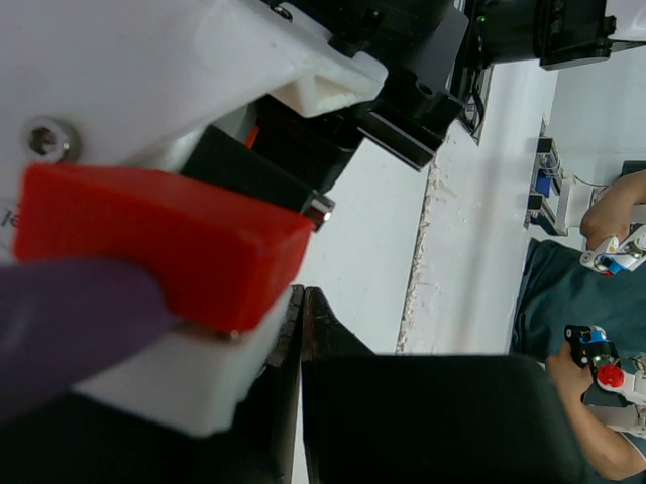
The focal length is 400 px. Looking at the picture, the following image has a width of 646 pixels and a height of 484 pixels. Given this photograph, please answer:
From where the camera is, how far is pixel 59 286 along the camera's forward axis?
0.123ft

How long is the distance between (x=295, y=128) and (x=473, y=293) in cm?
53.4

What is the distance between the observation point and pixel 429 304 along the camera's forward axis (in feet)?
1.409

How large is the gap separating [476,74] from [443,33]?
362 millimetres

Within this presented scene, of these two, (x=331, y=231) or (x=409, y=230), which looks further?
(x=409, y=230)

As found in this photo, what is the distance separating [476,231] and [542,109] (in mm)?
438

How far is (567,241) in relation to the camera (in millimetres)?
1261

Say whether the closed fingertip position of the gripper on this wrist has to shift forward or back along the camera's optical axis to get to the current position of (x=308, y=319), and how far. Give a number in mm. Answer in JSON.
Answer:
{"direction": "back", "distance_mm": 41}

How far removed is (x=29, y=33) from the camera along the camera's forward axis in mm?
39

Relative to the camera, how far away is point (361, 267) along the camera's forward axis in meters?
0.306

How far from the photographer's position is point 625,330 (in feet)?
3.322

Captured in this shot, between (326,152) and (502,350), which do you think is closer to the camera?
(326,152)

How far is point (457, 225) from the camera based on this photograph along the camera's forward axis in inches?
18.40

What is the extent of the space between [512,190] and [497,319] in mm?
236

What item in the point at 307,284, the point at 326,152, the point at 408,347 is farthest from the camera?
the point at 408,347

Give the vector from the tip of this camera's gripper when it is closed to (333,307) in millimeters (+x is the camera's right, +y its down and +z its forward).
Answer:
(16, 25, 132)

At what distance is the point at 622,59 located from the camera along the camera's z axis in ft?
6.515

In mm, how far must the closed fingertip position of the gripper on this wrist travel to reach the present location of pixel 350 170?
146

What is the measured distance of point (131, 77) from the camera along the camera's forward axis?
0.040 metres

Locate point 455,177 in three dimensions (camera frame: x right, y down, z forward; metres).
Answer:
(0.152, -0.078, 0.438)

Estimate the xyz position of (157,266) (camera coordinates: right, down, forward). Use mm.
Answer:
(-17, 2, 41)

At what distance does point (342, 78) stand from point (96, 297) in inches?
2.20

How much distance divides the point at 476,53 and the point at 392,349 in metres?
0.318

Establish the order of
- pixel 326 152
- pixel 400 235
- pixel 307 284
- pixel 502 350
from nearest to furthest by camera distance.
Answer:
1. pixel 326 152
2. pixel 307 284
3. pixel 400 235
4. pixel 502 350

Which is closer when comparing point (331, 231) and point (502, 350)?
point (331, 231)

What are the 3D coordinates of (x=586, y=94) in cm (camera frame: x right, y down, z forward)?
(141.5, -81.3, 205.9)

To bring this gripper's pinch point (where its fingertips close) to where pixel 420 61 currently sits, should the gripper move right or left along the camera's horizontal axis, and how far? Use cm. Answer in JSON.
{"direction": "right", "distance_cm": 3.0}
